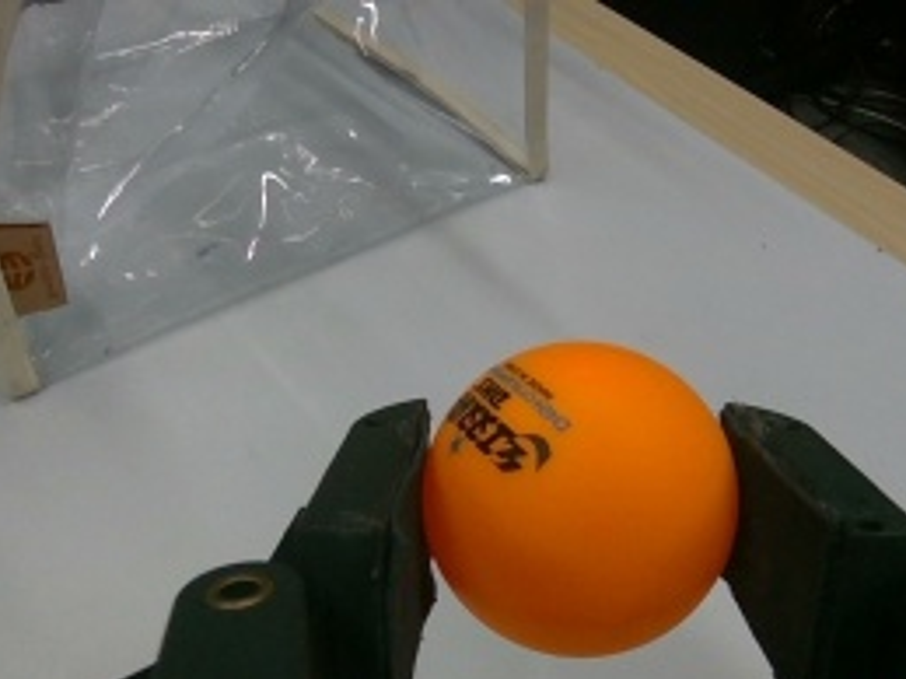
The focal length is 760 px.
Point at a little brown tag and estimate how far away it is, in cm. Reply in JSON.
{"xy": [22, 239], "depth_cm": 24.7}
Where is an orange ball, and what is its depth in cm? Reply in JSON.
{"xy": [578, 481], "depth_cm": 7.7}
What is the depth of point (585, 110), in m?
0.420
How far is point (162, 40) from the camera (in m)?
0.418
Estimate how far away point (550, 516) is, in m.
0.076
